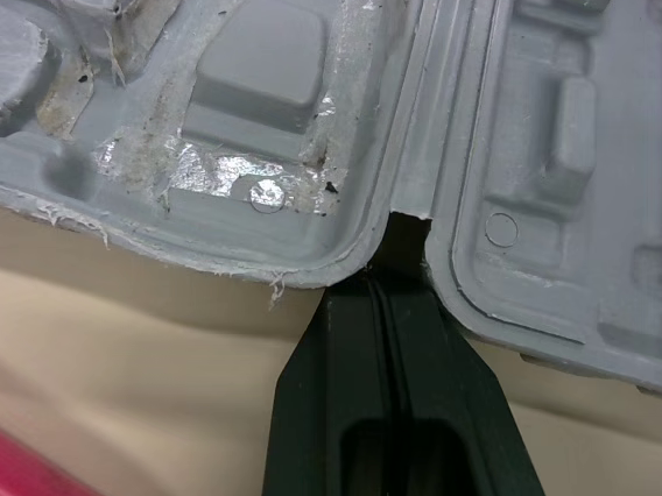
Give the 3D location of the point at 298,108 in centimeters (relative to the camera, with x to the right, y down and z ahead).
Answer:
(-0.7, -2.8, 9.3)

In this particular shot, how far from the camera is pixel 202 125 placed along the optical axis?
0.094 m

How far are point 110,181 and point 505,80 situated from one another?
0.298 feet

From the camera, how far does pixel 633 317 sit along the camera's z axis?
0.094 meters

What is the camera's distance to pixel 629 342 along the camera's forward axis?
90 mm

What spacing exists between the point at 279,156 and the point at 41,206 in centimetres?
4.4

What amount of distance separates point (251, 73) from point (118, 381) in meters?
0.070

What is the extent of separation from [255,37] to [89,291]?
0.214ft

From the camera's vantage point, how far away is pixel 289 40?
98 mm

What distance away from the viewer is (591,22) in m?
0.122

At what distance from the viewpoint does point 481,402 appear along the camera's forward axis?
6.1cm

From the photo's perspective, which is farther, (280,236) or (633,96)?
(633,96)

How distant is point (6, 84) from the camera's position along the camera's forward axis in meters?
0.085

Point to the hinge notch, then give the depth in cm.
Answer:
(400, 206), 8.4 cm

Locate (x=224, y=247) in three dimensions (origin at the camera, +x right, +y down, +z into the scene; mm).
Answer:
(-20, 0, 84)

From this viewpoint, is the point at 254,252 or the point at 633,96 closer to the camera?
the point at 254,252

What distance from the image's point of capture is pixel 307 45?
0.098m
